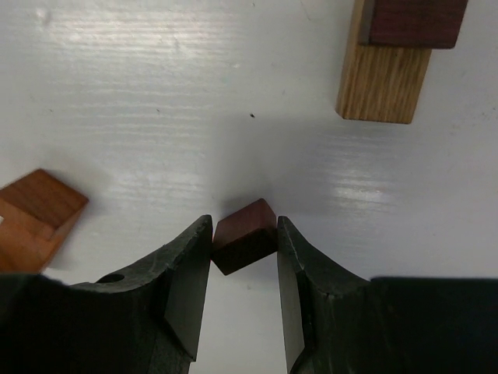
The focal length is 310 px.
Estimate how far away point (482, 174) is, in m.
0.151
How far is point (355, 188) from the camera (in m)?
0.155
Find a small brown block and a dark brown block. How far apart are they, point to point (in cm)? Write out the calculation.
Small brown block: pixel (244, 239), depth ≈ 13.6 cm
Dark brown block: pixel (428, 23), depth ≈ 9.9 cm
Offset in the image plane ≈ 9.8 cm
Depth offset = 13.6 - 9.9 = 3.7 cm
Straight-line distance = √(offset in the image plane² + depth offset²) = √(9.8² + 3.7²) = 10.5 cm
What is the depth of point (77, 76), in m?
0.136
